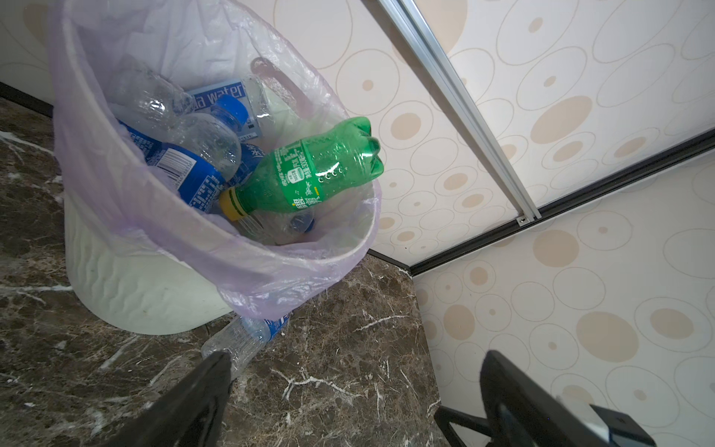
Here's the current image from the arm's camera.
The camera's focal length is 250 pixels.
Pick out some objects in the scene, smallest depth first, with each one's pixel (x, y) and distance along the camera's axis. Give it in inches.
- white trash can: [143, 260], 6.9 in
- clear plastic bottle: [137, 124], 8.6 in
- clear plastic bottle: [140, 97], 8.7 in
- clear plastic bottle: [212, 136], 8.9 in
- green plastic bottle: [305, 173], 9.0 in
- clear plastic bottle: [252, 155], 12.2 in
- clear plastic bottle: [248, 89], 12.2 in
- clear plastic bottle: [243, 338], 13.8 in

